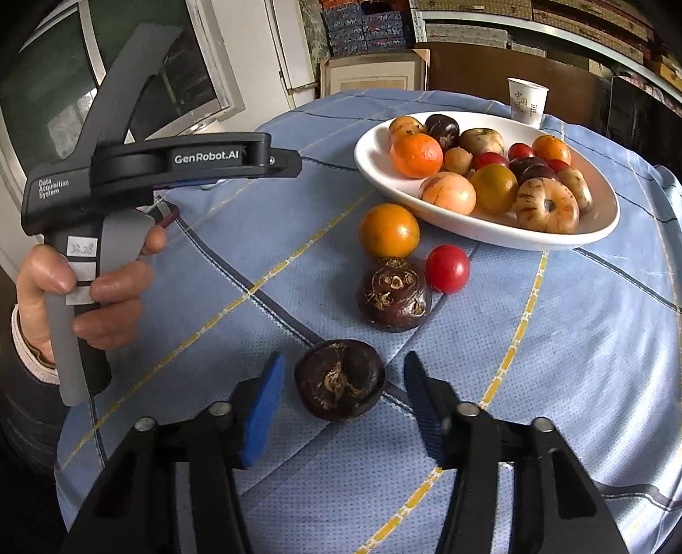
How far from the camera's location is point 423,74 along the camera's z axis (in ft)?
3.184

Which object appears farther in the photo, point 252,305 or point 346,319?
point 252,305

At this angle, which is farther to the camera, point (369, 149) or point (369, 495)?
point (369, 149)

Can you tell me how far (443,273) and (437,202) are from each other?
0.052 m

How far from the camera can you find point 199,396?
0.438 feet

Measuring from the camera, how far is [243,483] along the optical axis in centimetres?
9.6

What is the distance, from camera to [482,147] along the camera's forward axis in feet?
0.675

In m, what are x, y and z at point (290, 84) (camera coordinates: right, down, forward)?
(-0.293, -1.116, 1.250)

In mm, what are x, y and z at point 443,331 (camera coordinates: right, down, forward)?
(56, 30, 138)

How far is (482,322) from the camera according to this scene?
5.37 inches

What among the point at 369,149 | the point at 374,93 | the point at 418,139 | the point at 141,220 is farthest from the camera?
the point at 374,93

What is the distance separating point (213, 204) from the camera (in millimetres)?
297

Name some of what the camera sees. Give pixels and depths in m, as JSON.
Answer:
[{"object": "red tomato", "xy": [448, 269], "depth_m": 0.139}, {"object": "paper cup", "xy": [527, 100], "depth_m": 0.284}, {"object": "white oval plate", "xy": [475, 229], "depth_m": 0.141}, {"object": "orange fruit", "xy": [389, 231], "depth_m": 0.154}]

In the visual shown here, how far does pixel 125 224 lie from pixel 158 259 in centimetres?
16.0

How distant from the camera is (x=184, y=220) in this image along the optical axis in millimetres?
293

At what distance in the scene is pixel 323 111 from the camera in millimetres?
481

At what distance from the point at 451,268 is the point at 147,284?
17.5 centimetres

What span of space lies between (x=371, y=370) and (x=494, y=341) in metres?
0.072
